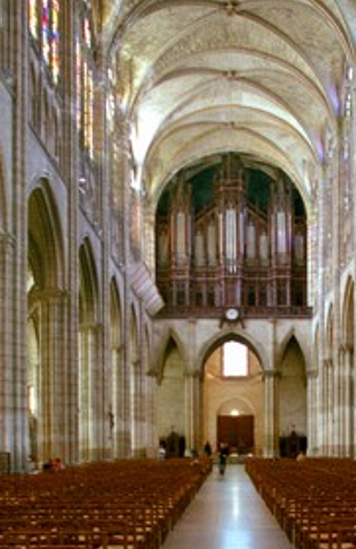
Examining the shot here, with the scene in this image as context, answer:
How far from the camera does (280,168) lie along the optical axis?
5213cm

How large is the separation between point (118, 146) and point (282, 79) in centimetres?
1033

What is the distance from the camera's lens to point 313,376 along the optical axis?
47.5m

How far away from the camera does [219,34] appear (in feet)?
129

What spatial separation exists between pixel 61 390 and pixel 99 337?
255 inches

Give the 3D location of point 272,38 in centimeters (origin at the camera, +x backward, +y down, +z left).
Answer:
(-3890, -1100, -450)

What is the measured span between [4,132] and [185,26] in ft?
66.8

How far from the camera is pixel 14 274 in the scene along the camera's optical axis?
19753mm

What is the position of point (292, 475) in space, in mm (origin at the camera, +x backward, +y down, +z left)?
(-18835, 4860, -2759)

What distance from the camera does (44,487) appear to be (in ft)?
46.0

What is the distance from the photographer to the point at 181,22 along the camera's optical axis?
37.7 m

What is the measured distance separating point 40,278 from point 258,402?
29.5 metres

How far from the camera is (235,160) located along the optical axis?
52263mm

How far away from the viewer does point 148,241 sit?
49.7m

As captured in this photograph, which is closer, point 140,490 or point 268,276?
point 140,490

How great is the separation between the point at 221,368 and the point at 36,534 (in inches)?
1842

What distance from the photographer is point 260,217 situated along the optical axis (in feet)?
171

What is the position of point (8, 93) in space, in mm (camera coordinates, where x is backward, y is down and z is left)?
(-20062, -4259, 4008)

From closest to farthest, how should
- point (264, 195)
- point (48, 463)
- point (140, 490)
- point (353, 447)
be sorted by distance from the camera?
1. point (140, 490)
2. point (48, 463)
3. point (353, 447)
4. point (264, 195)

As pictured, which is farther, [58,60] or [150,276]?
[150,276]

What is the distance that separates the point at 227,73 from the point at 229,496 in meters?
26.4

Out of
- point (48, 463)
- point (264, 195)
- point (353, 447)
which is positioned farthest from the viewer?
point (264, 195)

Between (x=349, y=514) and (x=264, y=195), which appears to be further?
(x=264, y=195)
